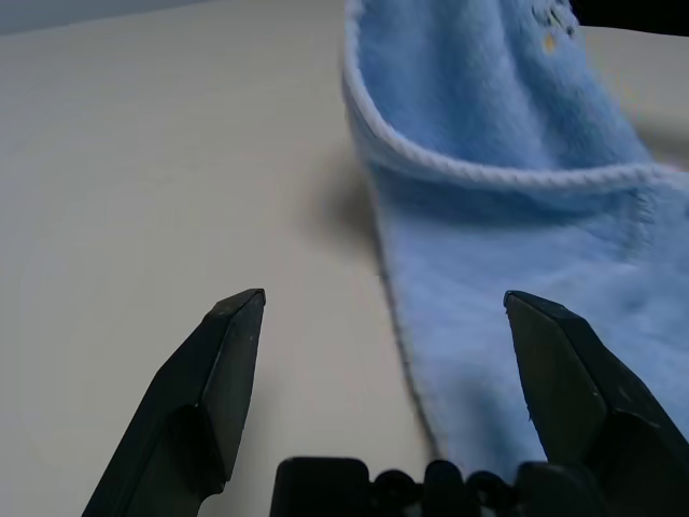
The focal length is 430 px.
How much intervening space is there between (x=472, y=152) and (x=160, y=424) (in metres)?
0.181

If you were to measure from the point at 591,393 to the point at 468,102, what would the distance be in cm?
15.7

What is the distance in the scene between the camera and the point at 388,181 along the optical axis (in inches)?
8.09

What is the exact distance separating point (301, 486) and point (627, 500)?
5.6cm

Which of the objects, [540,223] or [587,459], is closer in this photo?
[587,459]

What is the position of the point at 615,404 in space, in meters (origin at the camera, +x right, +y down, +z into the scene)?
(0.047, 0.025, 0.073)

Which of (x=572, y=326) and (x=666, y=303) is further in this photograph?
(x=666, y=303)

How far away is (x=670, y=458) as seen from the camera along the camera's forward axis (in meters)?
0.065

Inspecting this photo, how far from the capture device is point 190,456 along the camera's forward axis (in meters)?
0.077

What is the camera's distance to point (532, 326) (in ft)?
0.344

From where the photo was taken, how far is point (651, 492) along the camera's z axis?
2.66 inches

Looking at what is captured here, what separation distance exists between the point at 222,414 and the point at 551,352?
0.238 ft

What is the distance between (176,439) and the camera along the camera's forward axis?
0.239ft

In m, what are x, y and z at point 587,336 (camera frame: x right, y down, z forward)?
(0.052, 0.016, 0.090)

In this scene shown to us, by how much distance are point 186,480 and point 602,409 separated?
0.075 meters

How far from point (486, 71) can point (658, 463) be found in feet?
0.576

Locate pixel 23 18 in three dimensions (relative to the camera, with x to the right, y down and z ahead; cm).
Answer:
(-34.2, -25.8, 44.7)

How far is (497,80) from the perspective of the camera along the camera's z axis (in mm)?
195

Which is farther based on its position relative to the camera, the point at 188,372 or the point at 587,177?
the point at 587,177

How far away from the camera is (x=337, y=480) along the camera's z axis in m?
0.063

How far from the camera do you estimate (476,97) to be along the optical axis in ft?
0.648
